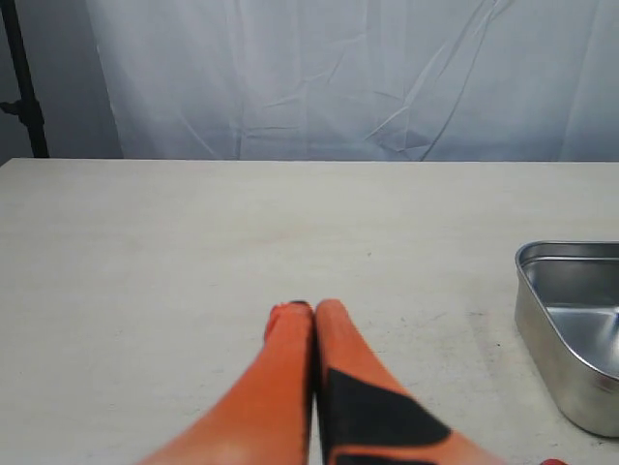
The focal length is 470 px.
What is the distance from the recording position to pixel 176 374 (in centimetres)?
35.6

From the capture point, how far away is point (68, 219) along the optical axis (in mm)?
548

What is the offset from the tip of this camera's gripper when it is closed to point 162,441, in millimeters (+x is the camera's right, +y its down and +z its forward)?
(-95, 116, 189)

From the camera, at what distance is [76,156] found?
78.5 centimetres

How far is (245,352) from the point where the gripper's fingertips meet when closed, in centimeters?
27.1

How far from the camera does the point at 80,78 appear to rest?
72.4 centimetres

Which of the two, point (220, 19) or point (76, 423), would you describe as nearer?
point (76, 423)

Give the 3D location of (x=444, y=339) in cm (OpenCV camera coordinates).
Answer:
(11.0, 10.4, 38.6)

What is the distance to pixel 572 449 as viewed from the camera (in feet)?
0.999

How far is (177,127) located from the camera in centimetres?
75.4

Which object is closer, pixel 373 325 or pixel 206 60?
pixel 373 325

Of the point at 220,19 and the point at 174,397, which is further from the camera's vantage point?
the point at 220,19

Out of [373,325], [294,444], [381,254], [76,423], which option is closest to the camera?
[294,444]

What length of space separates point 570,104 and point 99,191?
0.678 metres

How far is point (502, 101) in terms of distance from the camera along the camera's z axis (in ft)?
2.353

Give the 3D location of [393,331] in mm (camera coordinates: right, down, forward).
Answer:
(70, 100, 394)

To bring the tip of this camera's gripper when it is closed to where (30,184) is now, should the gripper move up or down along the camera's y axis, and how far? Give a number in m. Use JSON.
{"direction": "up", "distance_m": 0.066}

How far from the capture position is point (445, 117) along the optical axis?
0.732 meters

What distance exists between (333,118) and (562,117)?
34.7 centimetres

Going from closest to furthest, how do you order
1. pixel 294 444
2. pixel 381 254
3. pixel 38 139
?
1. pixel 294 444
2. pixel 381 254
3. pixel 38 139

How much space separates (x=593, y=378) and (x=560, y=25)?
54.7 cm

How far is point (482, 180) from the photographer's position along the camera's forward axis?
2.102 ft

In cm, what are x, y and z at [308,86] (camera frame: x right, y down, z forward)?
(0.0, -18.5, 71.2)

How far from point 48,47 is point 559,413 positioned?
765 millimetres

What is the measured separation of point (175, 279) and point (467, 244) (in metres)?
0.301

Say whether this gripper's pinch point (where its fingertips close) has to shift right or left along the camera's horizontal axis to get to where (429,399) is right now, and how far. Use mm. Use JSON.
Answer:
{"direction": "right", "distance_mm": 84}

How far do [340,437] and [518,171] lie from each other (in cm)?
67.3
